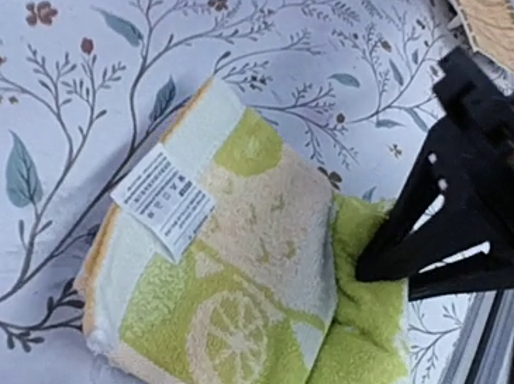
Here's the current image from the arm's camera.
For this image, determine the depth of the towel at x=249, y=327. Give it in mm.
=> Approx. 180 millimetres.
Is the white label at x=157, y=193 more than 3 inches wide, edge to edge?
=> No.
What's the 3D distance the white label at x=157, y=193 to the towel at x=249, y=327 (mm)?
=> Approx. 61 millimetres.
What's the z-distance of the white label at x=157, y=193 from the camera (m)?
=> Approx. 0.168 metres.
